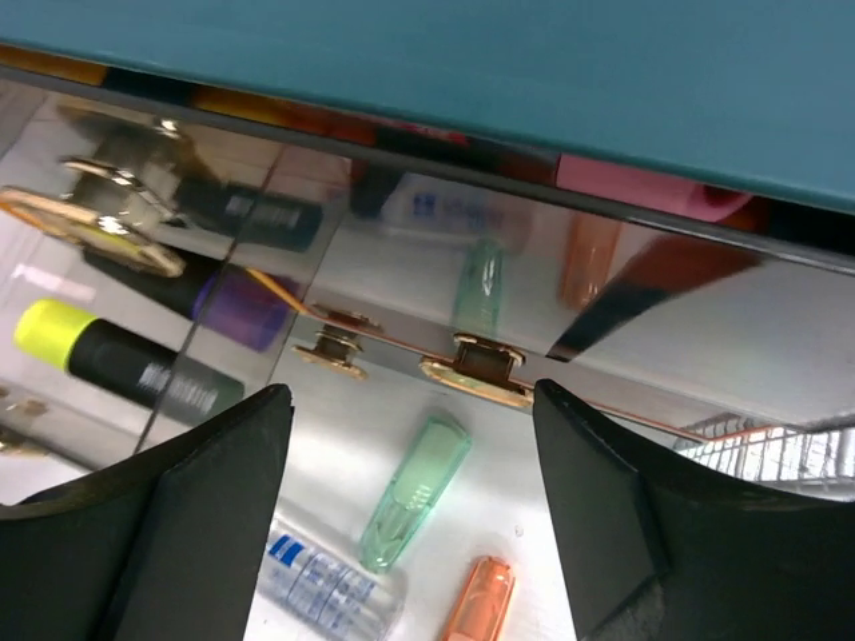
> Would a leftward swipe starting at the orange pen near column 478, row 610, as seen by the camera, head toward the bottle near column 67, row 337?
yes
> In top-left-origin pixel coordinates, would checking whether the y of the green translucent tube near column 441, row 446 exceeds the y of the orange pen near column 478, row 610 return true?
no
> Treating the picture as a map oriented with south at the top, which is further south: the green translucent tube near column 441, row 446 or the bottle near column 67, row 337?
the bottle
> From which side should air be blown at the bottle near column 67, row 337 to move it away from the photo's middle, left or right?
right
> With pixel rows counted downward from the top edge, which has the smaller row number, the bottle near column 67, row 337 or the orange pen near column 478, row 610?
the bottle
